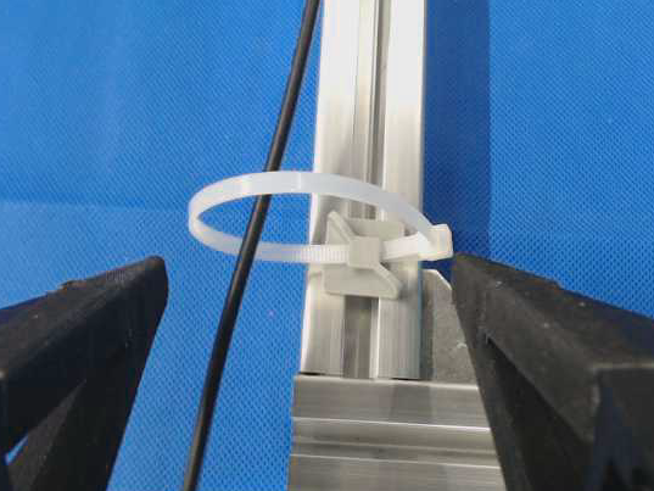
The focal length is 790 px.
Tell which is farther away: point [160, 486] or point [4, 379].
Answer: Point [160, 486]
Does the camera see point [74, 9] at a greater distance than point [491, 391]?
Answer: Yes
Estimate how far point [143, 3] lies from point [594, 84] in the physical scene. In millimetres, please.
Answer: 148 mm
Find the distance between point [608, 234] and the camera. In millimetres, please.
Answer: 231 mm
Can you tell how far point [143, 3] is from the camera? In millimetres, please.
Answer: 262 mm
